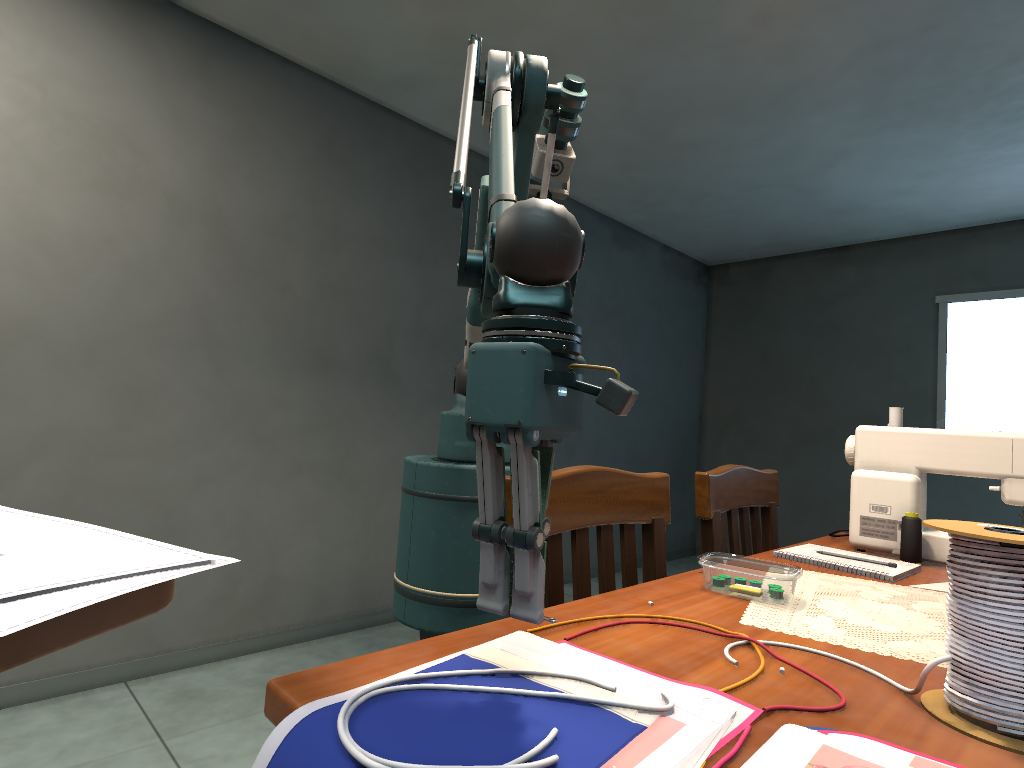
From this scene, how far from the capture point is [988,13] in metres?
1.983

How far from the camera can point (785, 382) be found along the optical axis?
15.102 ft

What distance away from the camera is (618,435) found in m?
4.217

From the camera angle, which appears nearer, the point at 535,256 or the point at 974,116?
the point at 535,256

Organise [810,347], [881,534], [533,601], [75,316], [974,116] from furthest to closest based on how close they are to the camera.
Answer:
[810,347] → [974,116] → [75,316] → [881,534] → [533,601]

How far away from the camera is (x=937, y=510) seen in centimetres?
384.1

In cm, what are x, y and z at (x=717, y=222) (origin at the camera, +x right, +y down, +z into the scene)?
(143.1, -112.5, 409.7)

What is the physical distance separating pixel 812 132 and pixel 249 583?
3.256m

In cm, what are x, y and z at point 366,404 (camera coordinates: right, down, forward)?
(-69.0, 9.7, 278.8)

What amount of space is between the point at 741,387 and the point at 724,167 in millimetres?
2137

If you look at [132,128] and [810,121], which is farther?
[810,121]

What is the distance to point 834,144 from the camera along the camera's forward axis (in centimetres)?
292.1

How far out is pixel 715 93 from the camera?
255.6cm

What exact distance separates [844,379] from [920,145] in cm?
187.8

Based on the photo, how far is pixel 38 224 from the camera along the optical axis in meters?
1.934

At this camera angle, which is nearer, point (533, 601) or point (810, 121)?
point (533, 601)

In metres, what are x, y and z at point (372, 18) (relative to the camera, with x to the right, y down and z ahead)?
(-0.527, -1.381, 2.222)

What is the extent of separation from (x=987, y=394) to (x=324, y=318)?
399.8 cm

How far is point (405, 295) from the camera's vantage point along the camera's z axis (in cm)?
294.1

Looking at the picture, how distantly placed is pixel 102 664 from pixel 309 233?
181.0 cm

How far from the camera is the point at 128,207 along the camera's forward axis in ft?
6.927

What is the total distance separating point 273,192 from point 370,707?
2.444 metres

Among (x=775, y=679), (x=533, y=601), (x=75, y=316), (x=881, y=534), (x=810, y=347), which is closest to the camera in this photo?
(x=533, y=601)
